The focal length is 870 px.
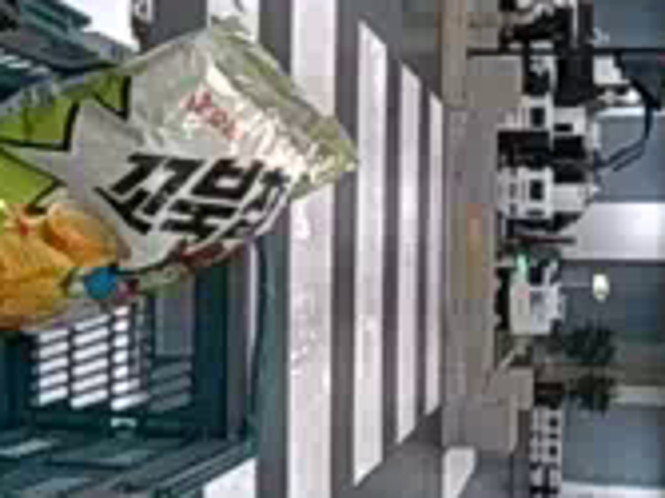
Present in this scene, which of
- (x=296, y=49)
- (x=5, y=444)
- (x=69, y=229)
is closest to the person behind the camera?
(x=69, y=229)

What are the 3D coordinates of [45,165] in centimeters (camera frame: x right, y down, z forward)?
(-12.3, -3.6, 37.7)

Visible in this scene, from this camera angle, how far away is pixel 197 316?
496mm

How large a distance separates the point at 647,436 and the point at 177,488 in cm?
1407.5

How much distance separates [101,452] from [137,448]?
2.2 centimetres

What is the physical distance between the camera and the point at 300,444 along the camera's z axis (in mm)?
3389

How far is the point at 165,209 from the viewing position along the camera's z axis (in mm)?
393

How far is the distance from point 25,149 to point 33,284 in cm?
7.1

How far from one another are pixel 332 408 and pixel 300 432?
0.413 metres

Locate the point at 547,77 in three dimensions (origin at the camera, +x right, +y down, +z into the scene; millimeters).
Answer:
(2231, -1768, 9000)

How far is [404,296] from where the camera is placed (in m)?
5.217

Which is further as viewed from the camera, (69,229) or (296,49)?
(296,49)

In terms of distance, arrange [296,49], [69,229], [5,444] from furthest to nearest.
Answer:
[296,49] > [5,444] > [69,229]

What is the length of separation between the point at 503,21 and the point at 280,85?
6.596 metres

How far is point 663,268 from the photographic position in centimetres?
1305.4

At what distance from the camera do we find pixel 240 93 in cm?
36.3

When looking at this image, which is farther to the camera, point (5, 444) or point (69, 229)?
point (5, 444)

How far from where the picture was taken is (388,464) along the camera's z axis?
4.824m

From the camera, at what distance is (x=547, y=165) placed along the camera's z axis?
9147mm

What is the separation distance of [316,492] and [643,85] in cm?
414.0

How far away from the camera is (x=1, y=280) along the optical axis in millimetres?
402

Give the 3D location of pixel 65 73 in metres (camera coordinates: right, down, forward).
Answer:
(-0.114, -0.075, 0.378)
